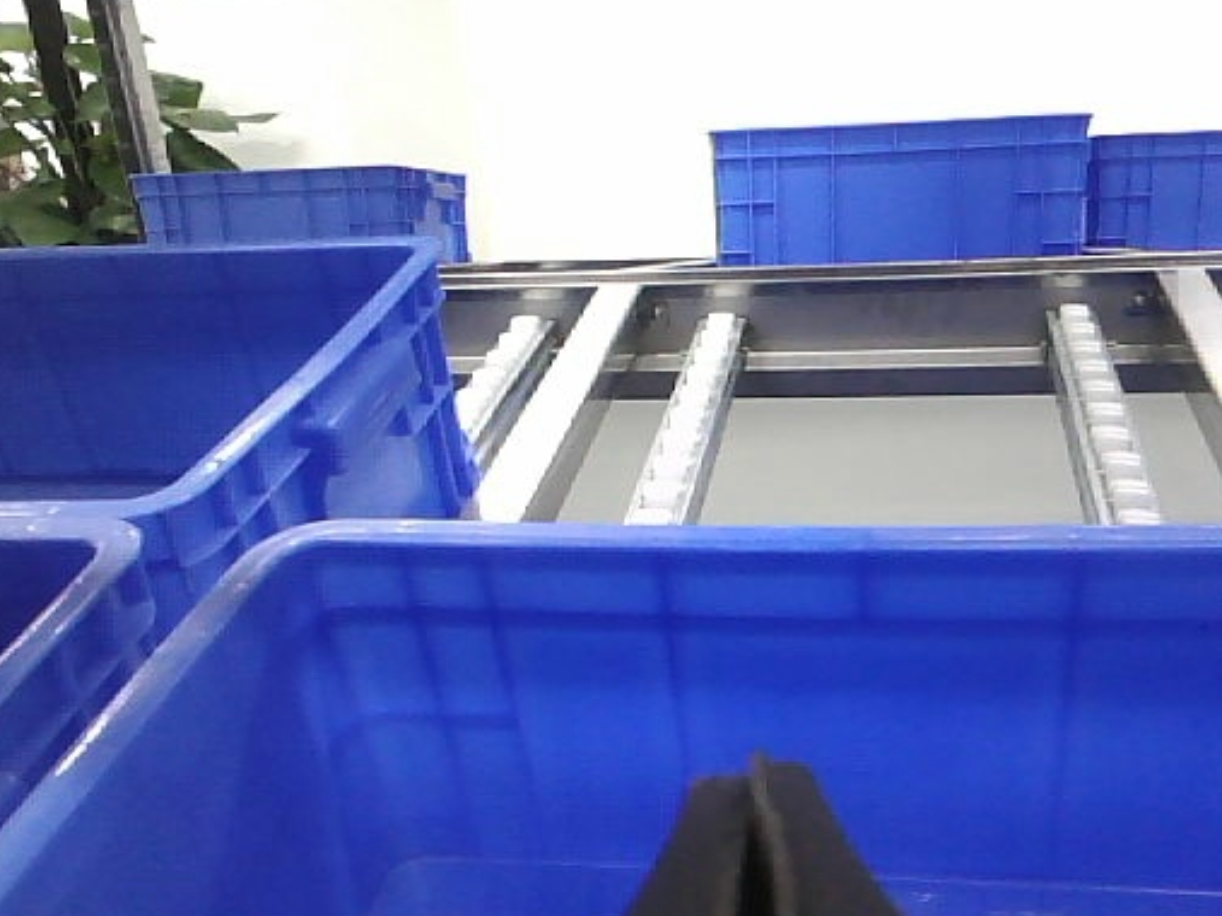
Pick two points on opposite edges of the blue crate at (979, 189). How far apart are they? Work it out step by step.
Real size ~ 41.4 cm
Edges: (717, 200), (1083, 184)
Size in pixels = sqrt((1083 - 717)**2 + (200 - 184)**2) = 366 px
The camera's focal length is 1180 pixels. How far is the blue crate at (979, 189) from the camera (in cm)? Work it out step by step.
Depth = focal length * real size / size in pixels = 1180 * 41.4 / 366 = 133.5 cm
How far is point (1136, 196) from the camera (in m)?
1.65
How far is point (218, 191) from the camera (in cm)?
179.4
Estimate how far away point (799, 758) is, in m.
0.44
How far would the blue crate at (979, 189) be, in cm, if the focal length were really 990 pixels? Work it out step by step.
Depth = focal length * real size / size in pixels = 990 * 41.4 / 366 = 112.0 cm
